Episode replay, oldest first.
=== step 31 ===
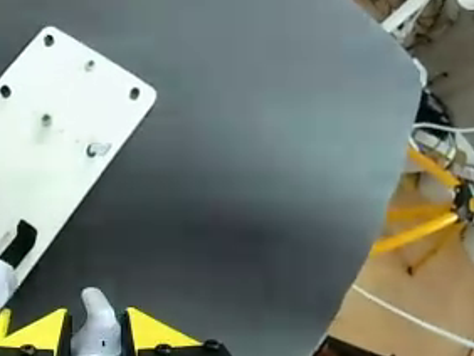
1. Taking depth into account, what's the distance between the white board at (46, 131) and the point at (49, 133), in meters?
They're about 0.004 metres apart.
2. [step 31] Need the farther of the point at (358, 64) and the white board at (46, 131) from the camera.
I think the point at (358, 64).
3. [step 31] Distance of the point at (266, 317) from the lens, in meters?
I'd estimate 0.396 metres.
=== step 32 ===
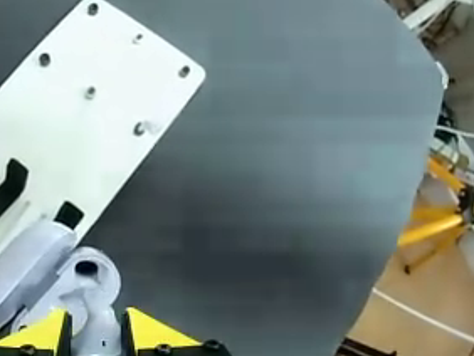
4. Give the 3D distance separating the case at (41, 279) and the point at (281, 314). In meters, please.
Roughly 0.327 metres in a straight line.
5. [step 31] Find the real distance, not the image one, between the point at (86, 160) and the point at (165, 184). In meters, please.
About 0.088 metres.
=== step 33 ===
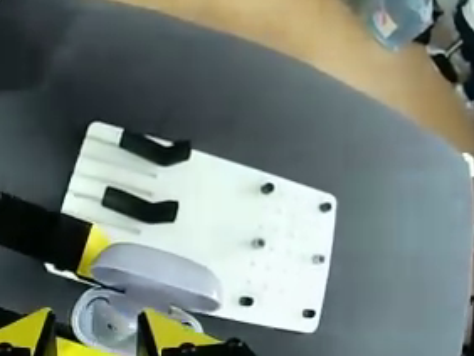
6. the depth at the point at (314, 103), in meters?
About 0.472 metres.
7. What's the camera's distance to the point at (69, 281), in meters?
Approximately 0.295 metres.
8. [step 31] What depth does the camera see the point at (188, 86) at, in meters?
Around 0.407 metres.
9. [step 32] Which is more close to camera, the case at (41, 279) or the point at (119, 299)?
Going with the case at (41, 279).
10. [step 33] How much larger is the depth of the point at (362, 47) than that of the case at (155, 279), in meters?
The gap is 1.665 metres.
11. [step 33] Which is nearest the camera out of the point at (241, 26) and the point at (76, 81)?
The point at (76, 81).
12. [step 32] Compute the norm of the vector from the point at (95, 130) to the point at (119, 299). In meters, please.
roughly 0.168 metres
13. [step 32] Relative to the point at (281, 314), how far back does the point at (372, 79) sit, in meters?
It's 0.107 metres deeper.
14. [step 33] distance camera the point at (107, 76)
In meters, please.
It's 0.370 metres away.
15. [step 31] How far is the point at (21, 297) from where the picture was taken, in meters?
0.300 metres or so.
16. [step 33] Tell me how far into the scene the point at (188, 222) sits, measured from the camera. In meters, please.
Maybe 0.349 metres.
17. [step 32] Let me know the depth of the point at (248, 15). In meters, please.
Depth: 0.418 metres.
